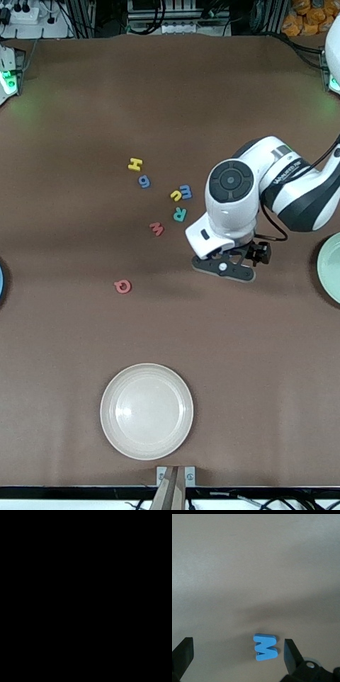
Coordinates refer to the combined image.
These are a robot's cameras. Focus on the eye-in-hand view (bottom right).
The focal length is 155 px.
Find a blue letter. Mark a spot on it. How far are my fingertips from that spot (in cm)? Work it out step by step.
Where the fingertips would meet: pixel (238, 646), depth: about 16.4 cm
Blue letter: pixel (265, 647), depth: about 21.6 cm
Ahead = object depth - fingertip depth = 21.6 - 16.4 = 5.2 cm
Right of the fingertips: about 3.3 cm
Down from the fingertips: about 2.1 cm
Total distance = sqrt(ahead^2 + right^2 + down^2) = sqrt(5.2^2 + 3.3^2 + 2.1^2) = 6.5 cm
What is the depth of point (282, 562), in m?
0.199
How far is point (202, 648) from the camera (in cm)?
23.6
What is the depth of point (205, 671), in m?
0.243
